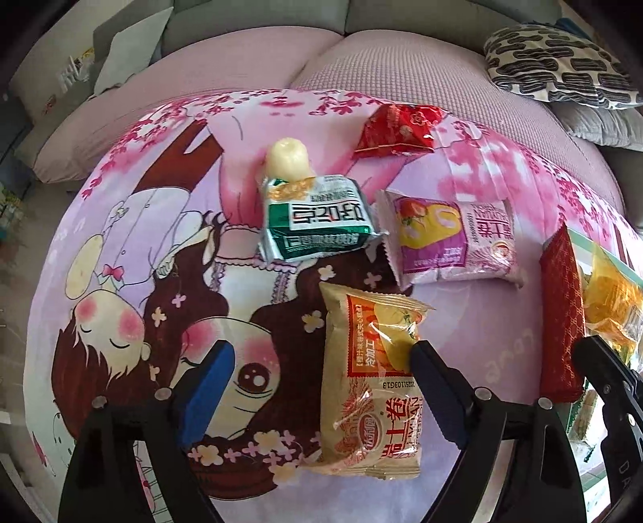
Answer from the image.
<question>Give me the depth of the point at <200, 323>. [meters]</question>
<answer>0.144</answer>
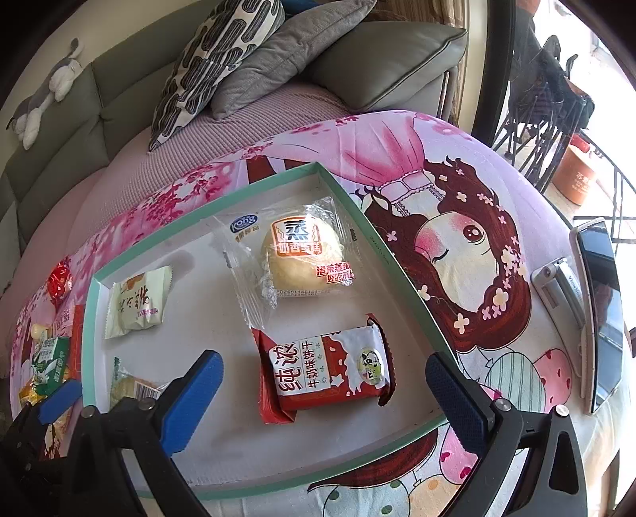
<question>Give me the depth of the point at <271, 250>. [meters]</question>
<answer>0.141</answer>
